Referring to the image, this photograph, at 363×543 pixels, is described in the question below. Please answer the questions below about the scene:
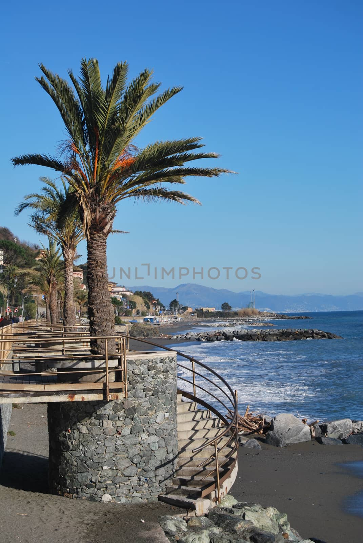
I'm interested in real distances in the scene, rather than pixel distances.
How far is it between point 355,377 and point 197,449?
2498cm

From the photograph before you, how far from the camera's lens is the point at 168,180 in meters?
12.5

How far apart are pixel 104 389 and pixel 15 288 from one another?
61042 millimetres

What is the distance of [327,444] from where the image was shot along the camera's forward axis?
16.8 meters

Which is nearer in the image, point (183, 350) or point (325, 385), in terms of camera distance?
point (325, 385)

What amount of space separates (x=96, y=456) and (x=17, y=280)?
2139 inches

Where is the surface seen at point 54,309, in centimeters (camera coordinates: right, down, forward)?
(-818, 242, 3294)

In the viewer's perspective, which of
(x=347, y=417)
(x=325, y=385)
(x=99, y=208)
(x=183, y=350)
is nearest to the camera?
(x=99, y=208)

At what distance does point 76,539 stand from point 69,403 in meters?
2.47

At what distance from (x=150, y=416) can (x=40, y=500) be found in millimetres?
2552

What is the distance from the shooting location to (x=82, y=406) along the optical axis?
9594mm

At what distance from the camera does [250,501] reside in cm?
1127

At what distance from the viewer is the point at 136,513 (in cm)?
905

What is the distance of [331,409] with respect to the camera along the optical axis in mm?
22594

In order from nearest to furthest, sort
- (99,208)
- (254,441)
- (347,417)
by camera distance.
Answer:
(99,208)
(254,441)
(347,417)

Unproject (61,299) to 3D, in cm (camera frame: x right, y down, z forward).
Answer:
(-1134, 262, 4841)

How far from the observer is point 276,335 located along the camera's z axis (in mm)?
78438

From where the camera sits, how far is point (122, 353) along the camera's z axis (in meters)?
9.49

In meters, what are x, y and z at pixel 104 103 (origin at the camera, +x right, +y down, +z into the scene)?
(-1.72, -3.75, 11.44)

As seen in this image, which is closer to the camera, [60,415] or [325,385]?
[60,415]

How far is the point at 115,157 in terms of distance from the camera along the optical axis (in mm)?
11484

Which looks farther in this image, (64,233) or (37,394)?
(64,233)

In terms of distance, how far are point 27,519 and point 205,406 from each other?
5225 millimetres
